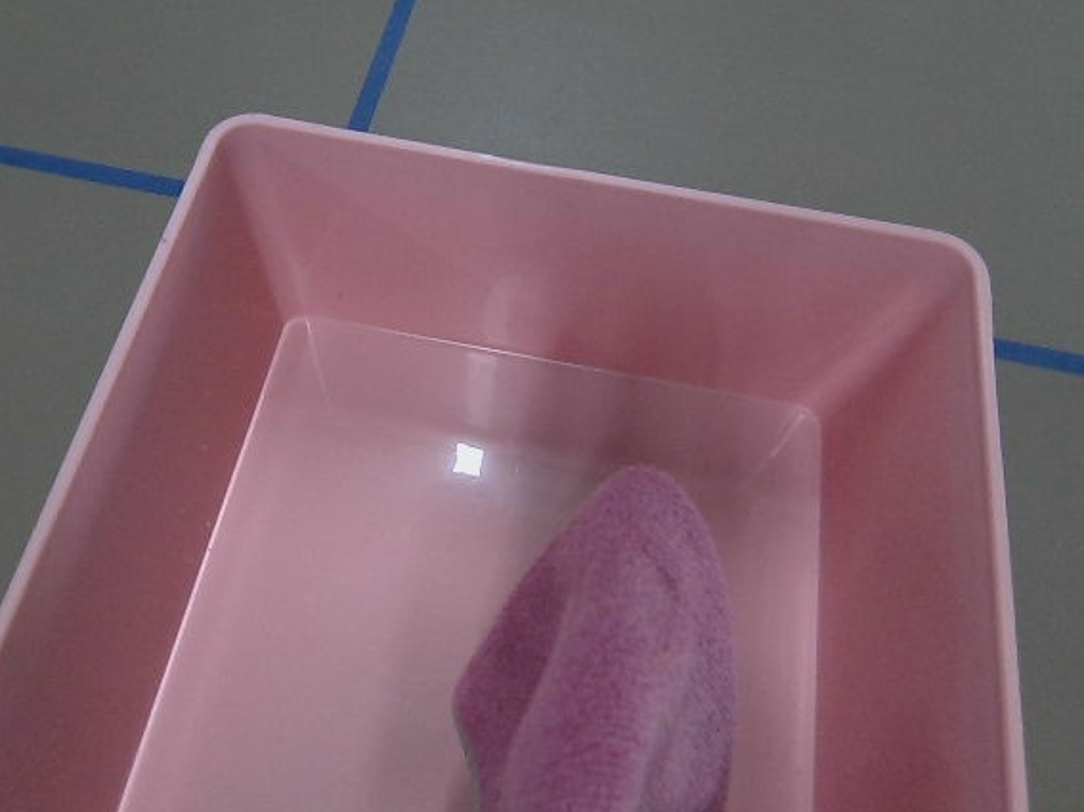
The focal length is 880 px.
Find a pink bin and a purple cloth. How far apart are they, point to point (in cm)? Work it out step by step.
Pink bin: pixel (341, 214), depth ~ 30.9 cm
Purple cloth: pixel (614, 673), depth ~ 16.6 cm
Offset in the image plane ~ 14.1 cm
Depth offset = 30.9 - 16.6 = 14.3 cm
Straight-line distance = sqrt(offset in the image plane**2 + depth offset**2) = sqrt(14.1**2 + 14.3**2) = 20.1 cm
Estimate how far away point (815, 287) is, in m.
0.295
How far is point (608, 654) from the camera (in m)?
0.170
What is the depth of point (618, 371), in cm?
35.6
